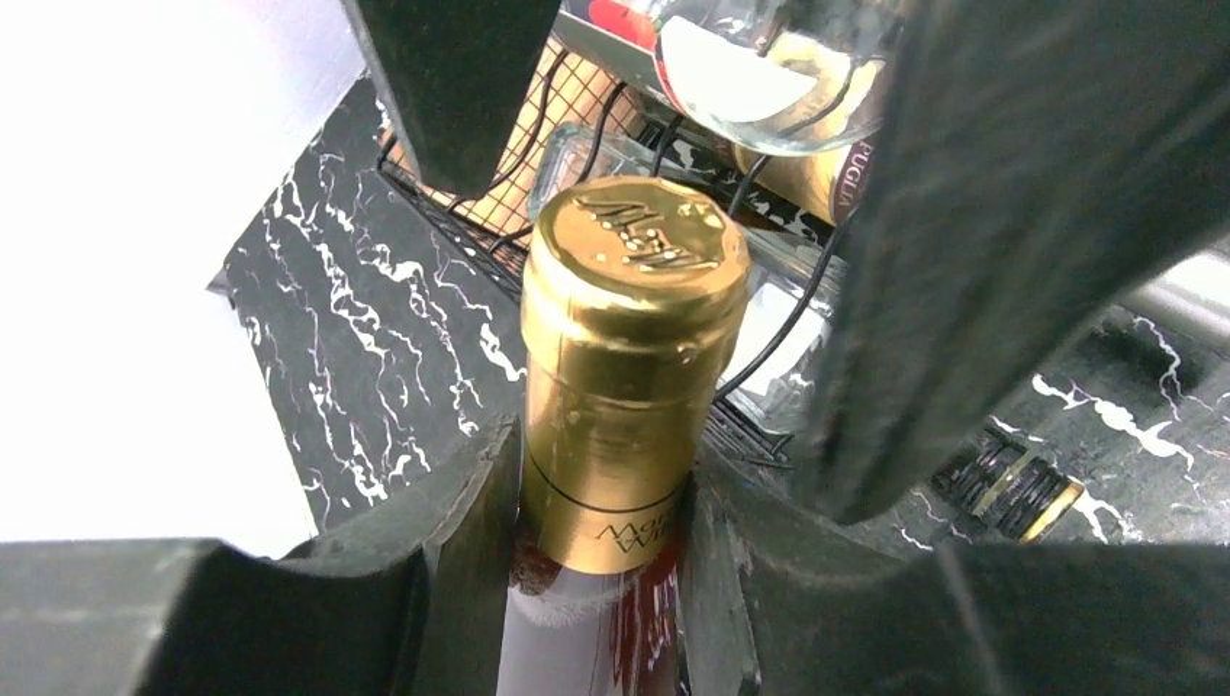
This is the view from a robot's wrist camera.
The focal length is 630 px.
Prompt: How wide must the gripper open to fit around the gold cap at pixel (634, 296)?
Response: 1.0 in

